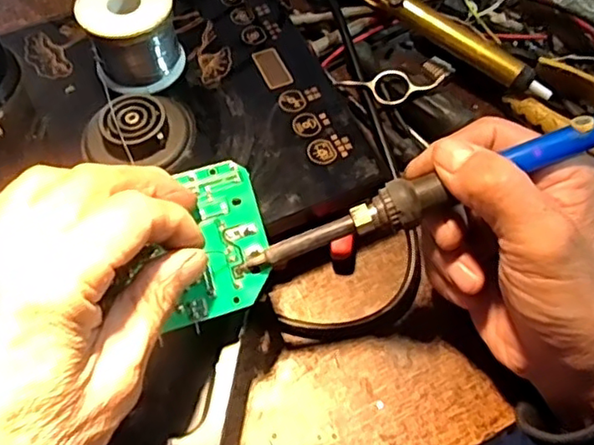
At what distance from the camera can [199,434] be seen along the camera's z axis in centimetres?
28.5

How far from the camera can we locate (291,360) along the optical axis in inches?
12.98

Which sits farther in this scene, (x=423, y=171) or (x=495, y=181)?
(x=423, y=171)

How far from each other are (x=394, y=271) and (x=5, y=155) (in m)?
0.225

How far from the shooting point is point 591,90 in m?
0.384

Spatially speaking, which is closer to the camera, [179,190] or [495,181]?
[495,181]

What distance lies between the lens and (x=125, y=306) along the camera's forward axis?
24.1 centimetres

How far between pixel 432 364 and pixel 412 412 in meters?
0.027

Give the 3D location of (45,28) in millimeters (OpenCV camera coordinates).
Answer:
(-164, -127, 381)

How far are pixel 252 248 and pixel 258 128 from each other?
0.083 metres

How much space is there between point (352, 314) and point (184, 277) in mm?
114

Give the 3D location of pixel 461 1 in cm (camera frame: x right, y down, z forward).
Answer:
(12.4, -16.8, 43.6)

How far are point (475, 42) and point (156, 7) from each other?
205mm

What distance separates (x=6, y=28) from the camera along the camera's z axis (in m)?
0.448

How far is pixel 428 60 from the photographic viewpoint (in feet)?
1.383

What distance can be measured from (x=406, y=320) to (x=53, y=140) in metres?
0.217

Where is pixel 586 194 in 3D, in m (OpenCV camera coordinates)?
(0.126, -0.013, 0.262)

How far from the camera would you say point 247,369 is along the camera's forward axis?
0.329m

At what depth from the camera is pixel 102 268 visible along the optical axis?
0.707 feet

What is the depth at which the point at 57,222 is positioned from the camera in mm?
231
